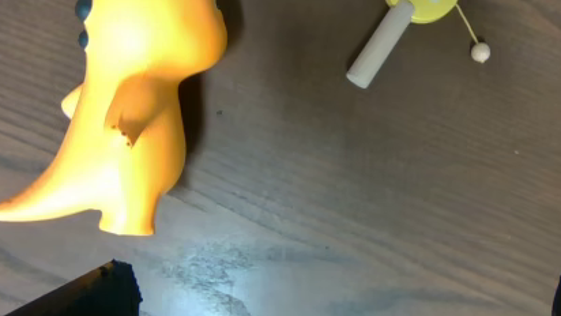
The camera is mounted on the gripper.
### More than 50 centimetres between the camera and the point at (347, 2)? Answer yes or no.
No.

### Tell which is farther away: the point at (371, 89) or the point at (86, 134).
The point at (371, 89).

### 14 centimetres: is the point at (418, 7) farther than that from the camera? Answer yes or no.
Yes.

